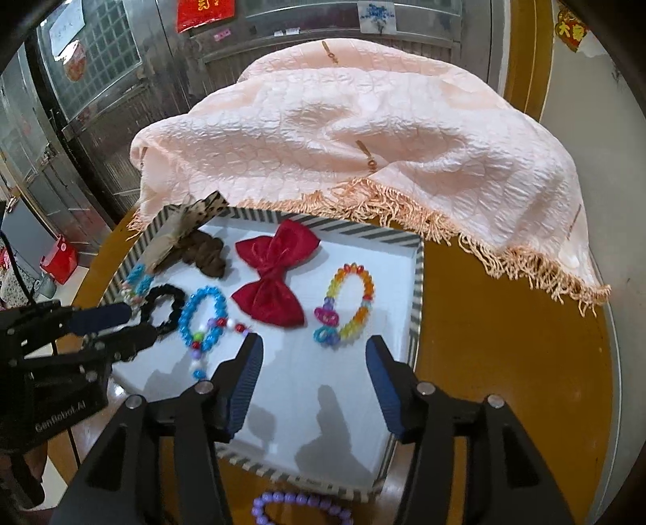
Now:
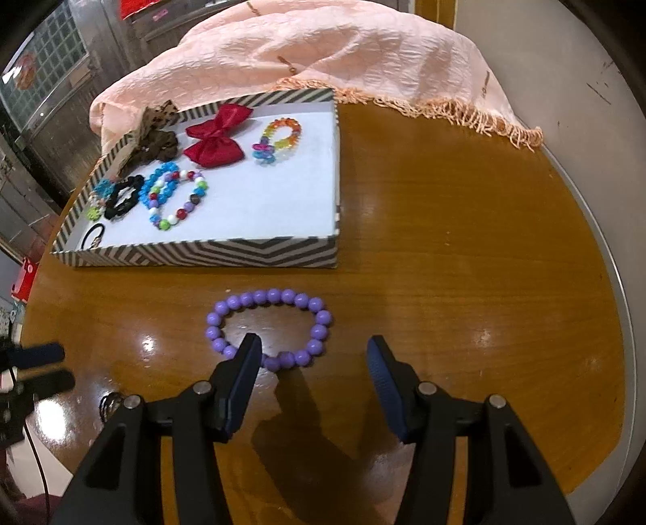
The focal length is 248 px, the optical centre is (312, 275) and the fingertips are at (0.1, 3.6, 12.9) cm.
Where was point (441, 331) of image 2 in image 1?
out of view
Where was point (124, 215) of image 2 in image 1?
[162, 336]
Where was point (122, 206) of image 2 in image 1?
[160, 329]
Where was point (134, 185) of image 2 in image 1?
[173, 300]
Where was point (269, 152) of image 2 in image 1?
[333, 326]
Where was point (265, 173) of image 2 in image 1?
[325, 357]
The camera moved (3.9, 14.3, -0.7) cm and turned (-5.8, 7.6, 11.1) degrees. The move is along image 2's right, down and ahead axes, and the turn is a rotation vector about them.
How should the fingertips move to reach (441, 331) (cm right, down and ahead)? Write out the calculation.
Same point in image 1: out of view, so can't triangulate
Depth by eye ≈ 13.8 cm
Right of the camera ≈ 8.1 cm
Down from the camera ≈ 3.5 cm
From the fingertips = (right, down, depth) - fingertips = (8.1, 3.5, 13.8) - (0.1, 3.6, 12.9) = (8.0, -0.1, 0.9) cm
Between the fingers? no
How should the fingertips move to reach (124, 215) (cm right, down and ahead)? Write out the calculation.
Same point in image 1: (162, 336)
Lens distortion: too large to triangulate
Depth by eye ≈ 21.5 cm
Right of the camera ≈ -21.3 cm
Down from the camera ≈ -6.9 cm
From the fingertips = (right, down, depth) - fingertips = (-21.3, -6.9, 21.5) - (0.1, 3.6, 12.9) = (-21.4, -10.5, 8.6) cm
Between the fingers? no
